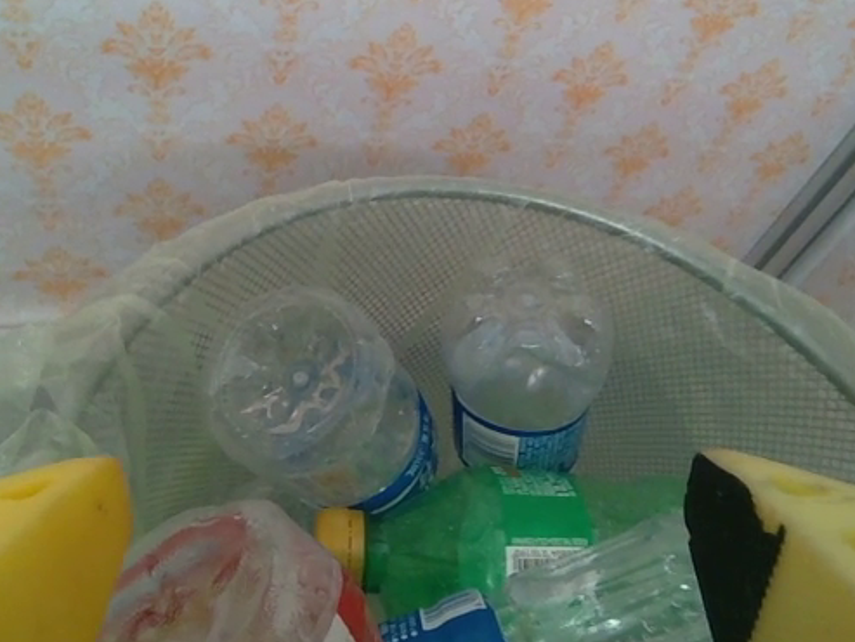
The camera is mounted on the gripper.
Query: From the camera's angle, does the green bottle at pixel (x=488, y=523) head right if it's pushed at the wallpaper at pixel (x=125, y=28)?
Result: no
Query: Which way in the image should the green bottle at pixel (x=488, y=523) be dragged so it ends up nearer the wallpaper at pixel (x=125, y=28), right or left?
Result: left
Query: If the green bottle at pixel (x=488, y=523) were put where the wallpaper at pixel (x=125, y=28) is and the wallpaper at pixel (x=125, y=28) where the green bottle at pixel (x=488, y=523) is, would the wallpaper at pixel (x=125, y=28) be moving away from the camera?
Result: no
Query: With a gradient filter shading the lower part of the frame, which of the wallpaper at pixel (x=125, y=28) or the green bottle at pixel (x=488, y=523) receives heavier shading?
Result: the green bottle
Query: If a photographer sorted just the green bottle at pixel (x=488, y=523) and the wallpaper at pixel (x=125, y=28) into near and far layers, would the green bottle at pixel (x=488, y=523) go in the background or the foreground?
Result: the foreground
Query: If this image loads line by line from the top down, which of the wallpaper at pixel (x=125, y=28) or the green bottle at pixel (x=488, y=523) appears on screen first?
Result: the wallpaper
